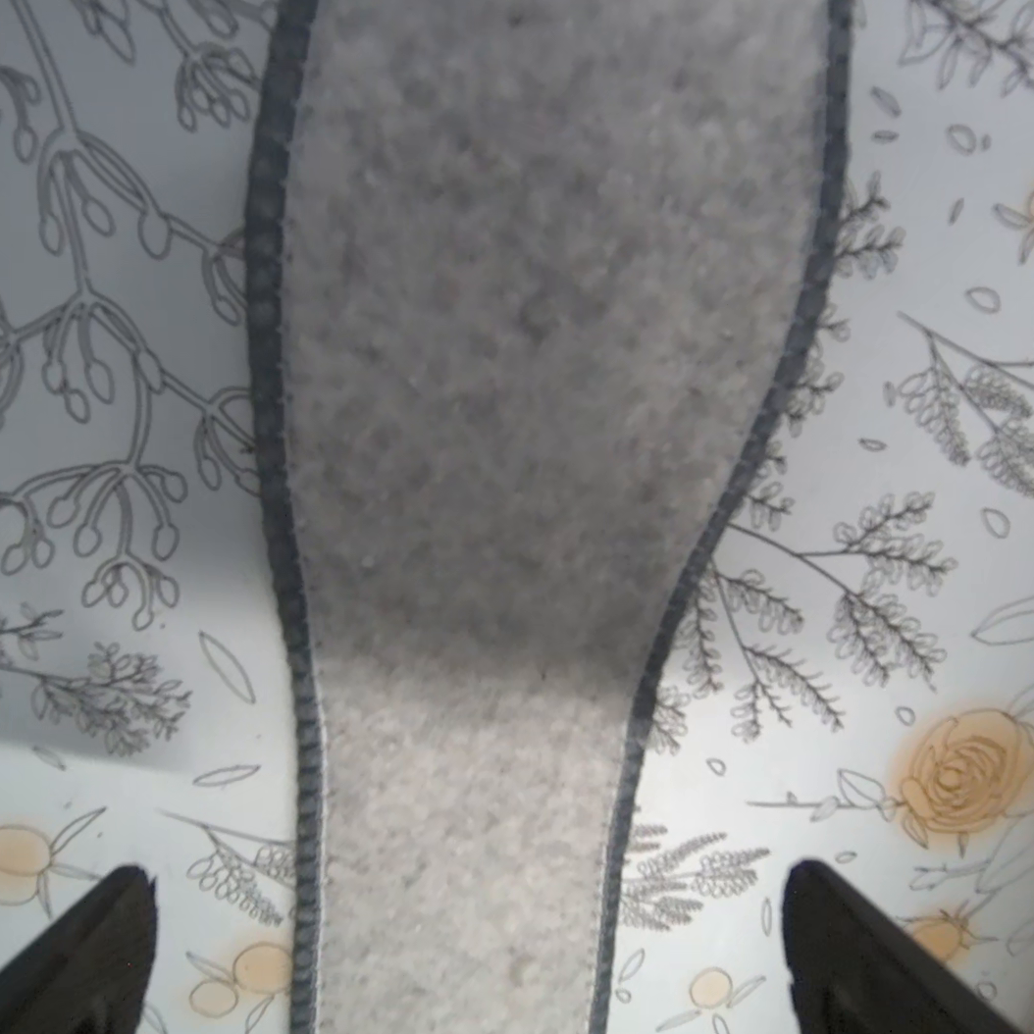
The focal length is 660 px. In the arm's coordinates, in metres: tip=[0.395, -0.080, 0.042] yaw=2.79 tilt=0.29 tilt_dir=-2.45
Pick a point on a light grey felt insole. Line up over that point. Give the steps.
Light grey felt insole: pixel (558, 164)
Where the gripper would land: (444, 806)
Error right in the image ≈ 0.017 m
Error up in the image ≈ 0.096 m
Image right, in the arm's axes = (cos(yaw), sin(yaw)) = (cos(2.79), sin(2.79)) = (-0.939, 0.344)
Image up, in the arm's axes = (-sin(yaw), cos(yaw)) = (-0.344, -0.939)
Move = error right × image right + error up × image up = 0.017 × (-0.939, 0.344) + 0.096 × (-0.344, -0.939) = (-0.049, -0.084) m
Goal = tip + move = (0.395, -0.080) + (-0.049, -0.084) = (0.346, -0.164) m
Distance to move = √((-0.049)² + (-0.084)²) = 0.097 m
Lined up before moving (within 0.02 m)? 0.097 ≥ 0.02, so no
